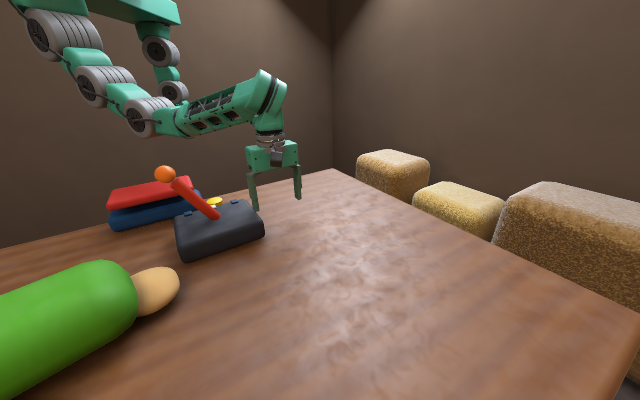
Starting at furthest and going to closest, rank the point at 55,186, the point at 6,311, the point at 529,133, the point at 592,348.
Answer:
the point at 55,186
the point at 529,133
the point at 592,348
the point at 6,311

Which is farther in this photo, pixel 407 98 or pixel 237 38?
pixel 237 38

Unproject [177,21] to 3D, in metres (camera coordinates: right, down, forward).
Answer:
(-0.618, -0.775, 1.069)

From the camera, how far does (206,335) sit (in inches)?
14.33

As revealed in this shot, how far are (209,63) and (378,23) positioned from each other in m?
1.45

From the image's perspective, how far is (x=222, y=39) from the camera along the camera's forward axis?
2.08 metres

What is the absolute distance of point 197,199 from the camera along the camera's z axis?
527mm

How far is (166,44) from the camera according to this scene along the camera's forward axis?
104.2 cm

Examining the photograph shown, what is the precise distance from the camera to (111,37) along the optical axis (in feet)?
5.72

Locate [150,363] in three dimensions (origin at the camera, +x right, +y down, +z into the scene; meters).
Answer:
(-0.227, 0.219, 0.331)

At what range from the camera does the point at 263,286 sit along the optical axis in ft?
1.46

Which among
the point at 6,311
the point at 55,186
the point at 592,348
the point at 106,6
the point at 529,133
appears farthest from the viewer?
the point at 55,186

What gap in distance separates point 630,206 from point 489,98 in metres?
0.83

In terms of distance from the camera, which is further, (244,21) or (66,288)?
(244,21)

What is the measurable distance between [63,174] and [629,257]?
3.21 m

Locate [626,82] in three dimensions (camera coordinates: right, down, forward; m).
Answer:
(1.286, -0.493, 1.034)

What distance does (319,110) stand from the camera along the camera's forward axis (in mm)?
2797

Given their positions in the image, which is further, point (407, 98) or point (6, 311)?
point (407, 98)

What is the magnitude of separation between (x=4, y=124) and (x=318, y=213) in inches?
92.96

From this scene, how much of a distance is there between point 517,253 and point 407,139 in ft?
3.95

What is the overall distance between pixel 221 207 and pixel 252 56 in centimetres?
213.2

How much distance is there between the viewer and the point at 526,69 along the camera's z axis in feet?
4.26

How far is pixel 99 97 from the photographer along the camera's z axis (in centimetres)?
64.7
